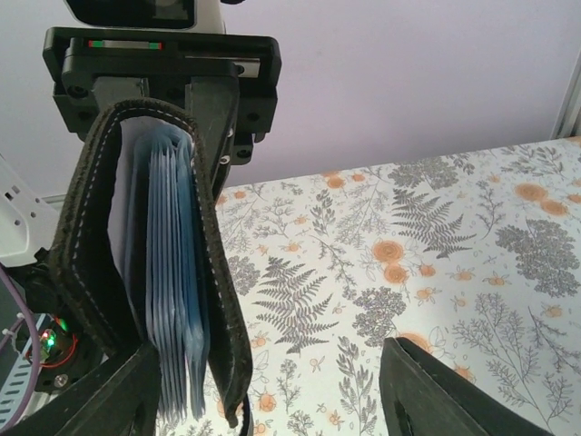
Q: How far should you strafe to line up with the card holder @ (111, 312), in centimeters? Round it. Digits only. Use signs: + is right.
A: -4
